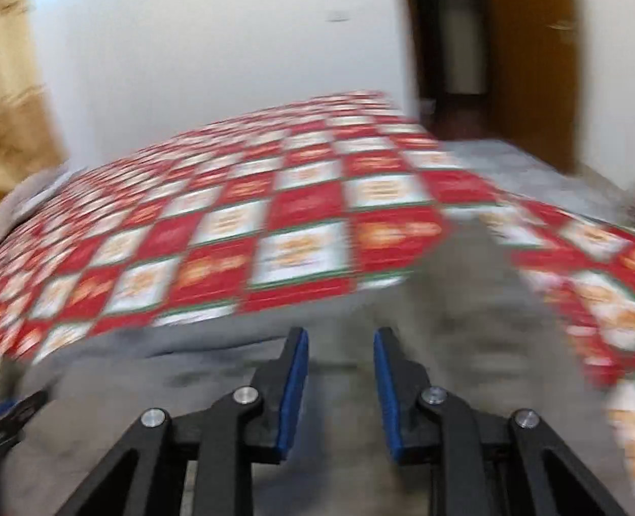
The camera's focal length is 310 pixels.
Range to the surface at column 498, row 177? Give it in cm.
Answer: 149
Can you measure the surface at column 128, row 31 to the surface at column 72, row 275? Give it in cm.
Answer: 204
Identify whichever of the surface at column 189, row 230 and the surface at column 355, row 211 lies farther from the camera.
Answer: surface at column 189, row 230
Out of the surface at column 72, row 275 and the surface at column 128, row 31, which one is the farther away?
Answer: surface at column 128, row 31
whether the surface at column 223, row 155 is farther from the viewer than the surface at column 114, row 424
Answer: Yes
How far are the surface at column 355, row 211 and the surface at column 189, row 230 from each other? Give it in cm.
Answer: 21
Kindly provide the distance between the surface at column 223, row 155 and the surface at column 498, row 177. Give it in cm.
Answer: 150
